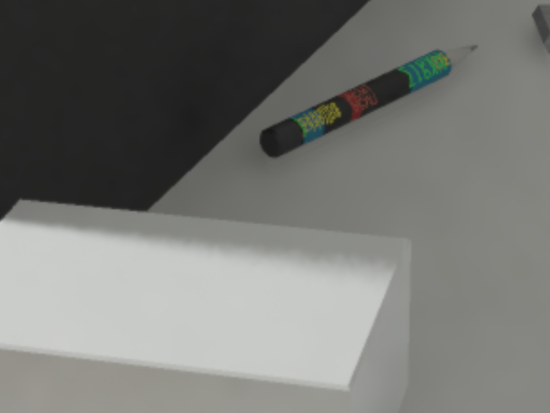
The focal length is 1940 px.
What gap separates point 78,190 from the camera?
542mm

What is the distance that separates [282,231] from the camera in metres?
0.480

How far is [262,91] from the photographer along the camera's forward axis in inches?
26.20

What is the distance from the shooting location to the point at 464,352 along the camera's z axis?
1.675 feet

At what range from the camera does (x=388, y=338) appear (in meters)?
0.456

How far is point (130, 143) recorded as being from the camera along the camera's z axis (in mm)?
570

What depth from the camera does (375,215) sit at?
23.05 inches

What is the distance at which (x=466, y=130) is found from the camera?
0.643m
